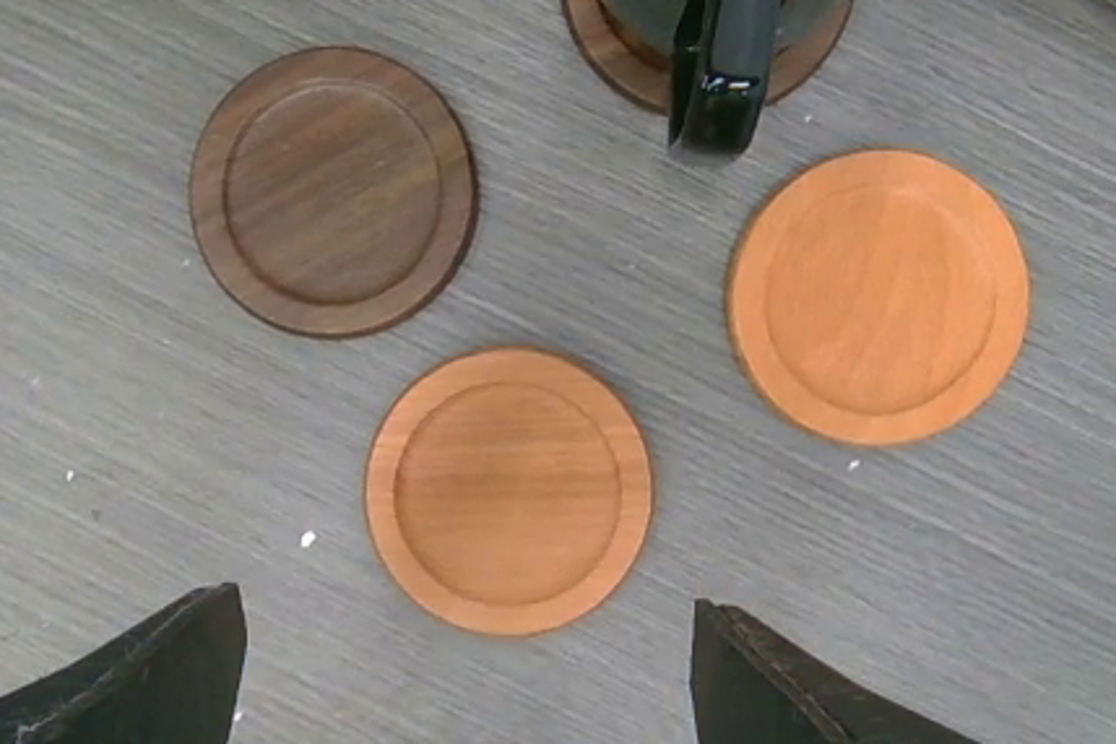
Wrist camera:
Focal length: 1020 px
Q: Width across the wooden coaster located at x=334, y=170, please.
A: 8.7 centimeters
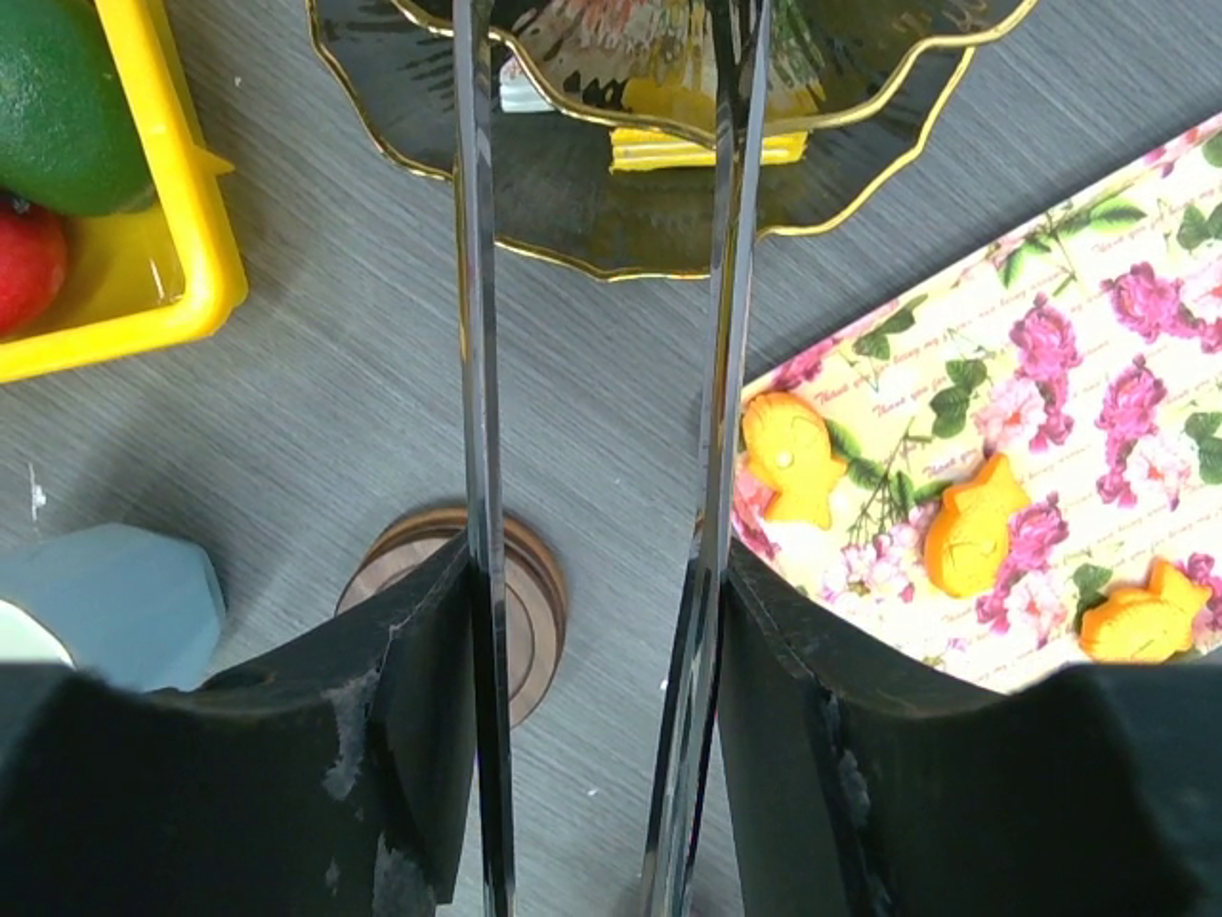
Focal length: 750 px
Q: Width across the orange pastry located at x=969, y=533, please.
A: 3.1 centimeters
